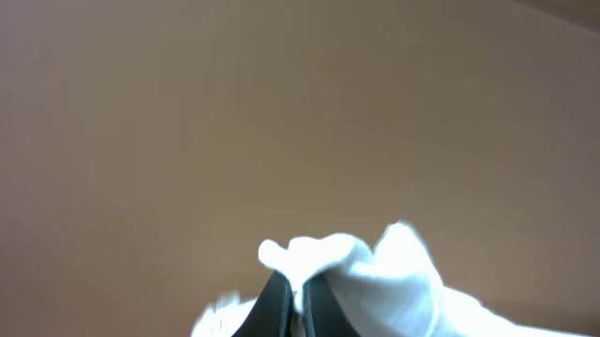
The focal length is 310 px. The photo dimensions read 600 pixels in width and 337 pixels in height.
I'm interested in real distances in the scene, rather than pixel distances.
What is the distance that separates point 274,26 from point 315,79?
0.059 meters

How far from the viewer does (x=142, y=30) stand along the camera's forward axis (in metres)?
0.248

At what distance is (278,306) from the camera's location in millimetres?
66

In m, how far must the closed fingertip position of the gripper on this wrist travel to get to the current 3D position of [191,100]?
0.203

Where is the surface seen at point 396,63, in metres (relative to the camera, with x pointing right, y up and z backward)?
(0.091, 0.102, -0.291)

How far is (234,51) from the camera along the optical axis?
0.261m

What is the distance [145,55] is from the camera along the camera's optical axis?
247mm

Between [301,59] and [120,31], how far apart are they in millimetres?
150

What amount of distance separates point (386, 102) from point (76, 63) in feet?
0.866

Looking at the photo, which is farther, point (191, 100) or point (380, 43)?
point (380, 43)

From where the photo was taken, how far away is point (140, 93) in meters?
0.246

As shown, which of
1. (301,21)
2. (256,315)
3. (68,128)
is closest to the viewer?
(256,315)

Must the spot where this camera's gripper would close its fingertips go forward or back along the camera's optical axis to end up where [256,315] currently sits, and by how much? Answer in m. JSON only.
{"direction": "back", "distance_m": 0.033}

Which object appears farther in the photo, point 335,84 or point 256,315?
point 335,84

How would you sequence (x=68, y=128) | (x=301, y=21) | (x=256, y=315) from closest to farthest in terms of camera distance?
(x=256, y=315) → (x=68, y=128) → (x=301, y=21)

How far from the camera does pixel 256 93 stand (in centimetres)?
26.3

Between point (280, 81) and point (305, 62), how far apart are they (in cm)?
2.9

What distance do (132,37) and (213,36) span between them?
64mm

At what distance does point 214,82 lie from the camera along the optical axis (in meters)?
0.257

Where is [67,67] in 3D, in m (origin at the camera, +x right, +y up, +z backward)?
(-0.183, 0.080, -0.236)

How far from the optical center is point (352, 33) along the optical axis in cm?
28.4

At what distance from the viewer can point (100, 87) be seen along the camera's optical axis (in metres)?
0.240

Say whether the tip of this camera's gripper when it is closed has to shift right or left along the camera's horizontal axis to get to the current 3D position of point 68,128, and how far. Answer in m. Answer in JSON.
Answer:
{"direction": "left", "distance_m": 0.180}

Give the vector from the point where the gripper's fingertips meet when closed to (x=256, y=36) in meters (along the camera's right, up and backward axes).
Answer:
(-0.038, 0.150, -0.170)

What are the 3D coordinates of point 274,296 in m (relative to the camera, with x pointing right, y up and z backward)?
(-0.006, -0.029, -0.070)

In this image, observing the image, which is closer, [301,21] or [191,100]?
[191,100]

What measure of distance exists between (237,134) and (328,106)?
0.085 meters
